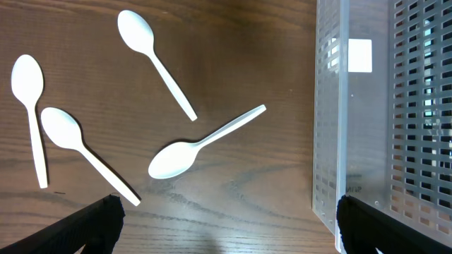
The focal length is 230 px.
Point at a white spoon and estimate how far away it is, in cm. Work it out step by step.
Position in the image: (61, 127)
Edges: (43, 110), (137, 204)
Apparent size = √((137 − 43)² + (204 − 110)²) = 133 px
True size ≈ 16.8 cm
Depth = focal length × true size ÷ apparent size = 230 × 16.8 ÷ 133 = 29.1 cm
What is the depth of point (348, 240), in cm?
8.7
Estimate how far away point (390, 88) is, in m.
0.312
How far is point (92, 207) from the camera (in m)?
0.078
